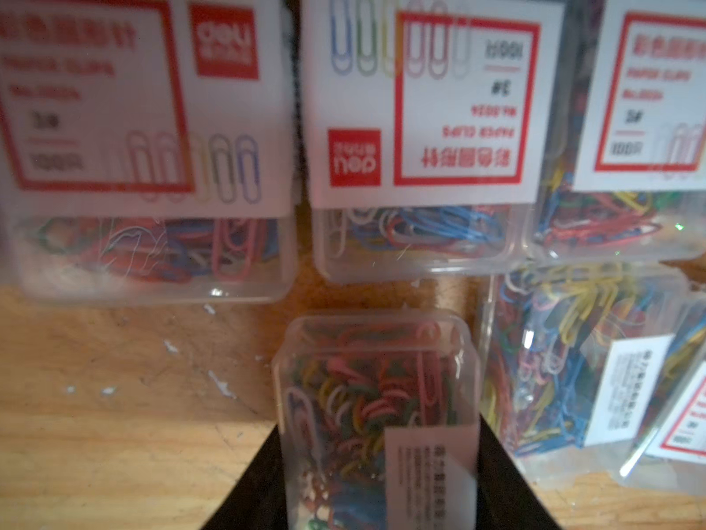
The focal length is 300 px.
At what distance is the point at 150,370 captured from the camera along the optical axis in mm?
97

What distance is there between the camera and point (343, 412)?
66 mm

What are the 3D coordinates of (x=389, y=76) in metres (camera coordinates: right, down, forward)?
(0.007, -0.032, 0.052)

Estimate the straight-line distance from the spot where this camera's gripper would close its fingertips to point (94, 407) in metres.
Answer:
0.088

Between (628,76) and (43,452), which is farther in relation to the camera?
(43,452)

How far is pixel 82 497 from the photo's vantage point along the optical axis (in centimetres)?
11.0

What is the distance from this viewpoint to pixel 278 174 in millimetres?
58

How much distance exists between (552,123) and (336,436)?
0.258 ft

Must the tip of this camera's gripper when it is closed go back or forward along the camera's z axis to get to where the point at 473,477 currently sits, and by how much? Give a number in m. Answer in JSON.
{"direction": "back", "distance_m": 0.030}

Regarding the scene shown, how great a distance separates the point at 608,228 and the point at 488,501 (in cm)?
6.4

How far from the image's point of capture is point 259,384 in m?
0.101

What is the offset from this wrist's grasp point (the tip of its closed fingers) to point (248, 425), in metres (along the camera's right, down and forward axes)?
(-0.045, 0.003, 0.010)

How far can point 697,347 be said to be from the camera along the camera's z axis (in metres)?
0.080

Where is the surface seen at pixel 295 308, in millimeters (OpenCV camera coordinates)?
(-17, 12, 94)

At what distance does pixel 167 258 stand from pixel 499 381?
0.305ft

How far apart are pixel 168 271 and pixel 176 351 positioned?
0.040 metres

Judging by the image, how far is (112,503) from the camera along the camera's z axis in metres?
0.112

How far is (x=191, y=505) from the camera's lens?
0.378 ft

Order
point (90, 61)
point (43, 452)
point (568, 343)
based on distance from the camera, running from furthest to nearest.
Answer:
point (43, 452), point (568, 343), point (90, 61)

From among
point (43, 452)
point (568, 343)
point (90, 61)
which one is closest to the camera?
point (90, 61)

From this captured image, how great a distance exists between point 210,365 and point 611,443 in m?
0.130

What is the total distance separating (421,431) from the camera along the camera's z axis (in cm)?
6.5

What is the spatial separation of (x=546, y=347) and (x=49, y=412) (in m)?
0.147

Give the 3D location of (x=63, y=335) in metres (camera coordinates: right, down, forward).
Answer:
(-0.080, 0.018, 0.092)

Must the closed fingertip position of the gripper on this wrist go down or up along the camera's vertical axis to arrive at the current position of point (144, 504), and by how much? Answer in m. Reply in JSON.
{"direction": "down", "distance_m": 0.030}

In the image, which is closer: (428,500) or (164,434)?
(428,500)
